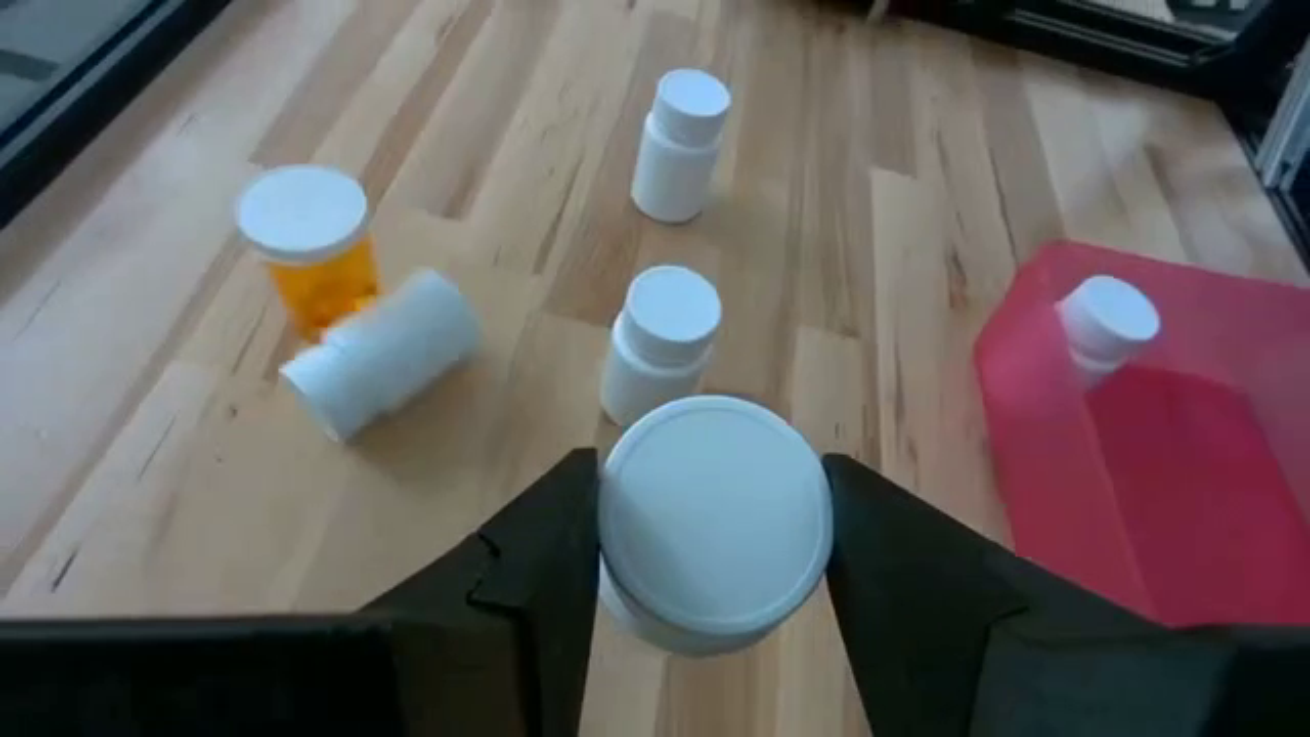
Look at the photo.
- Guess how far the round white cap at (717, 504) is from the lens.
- Maybe 96 mm.
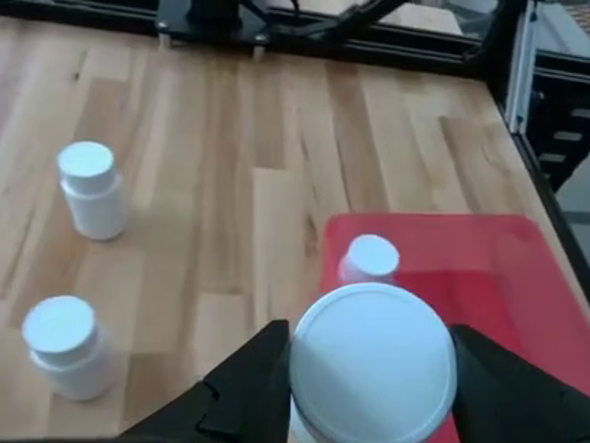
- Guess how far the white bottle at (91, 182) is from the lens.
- Maybe 328 mm.
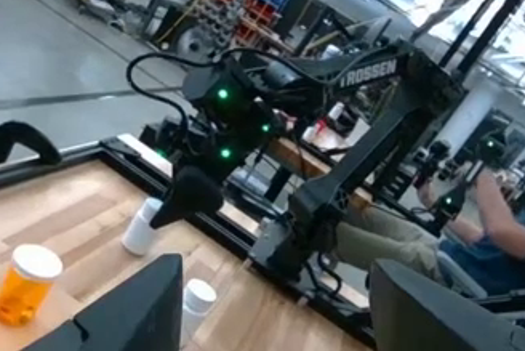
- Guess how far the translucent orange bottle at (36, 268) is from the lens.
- Maybe 461 mm.
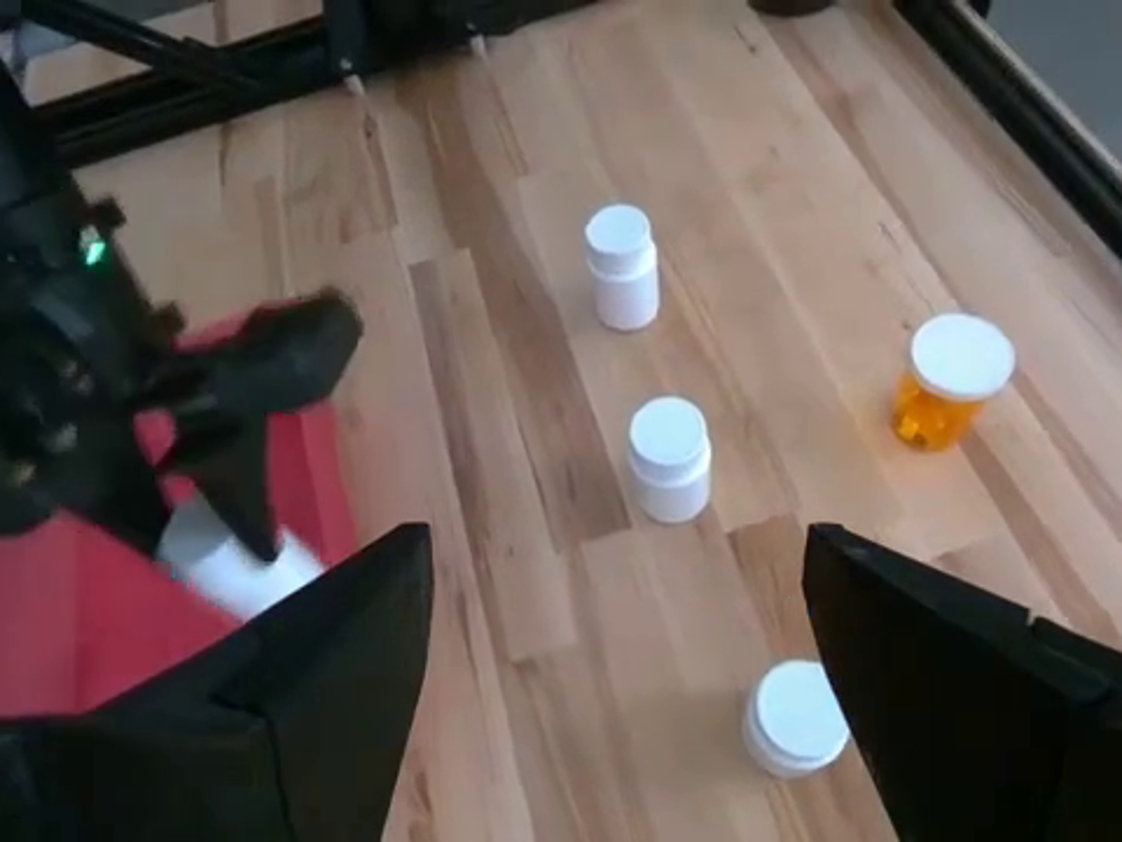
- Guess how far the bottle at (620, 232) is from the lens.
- Maybe 415 mm.
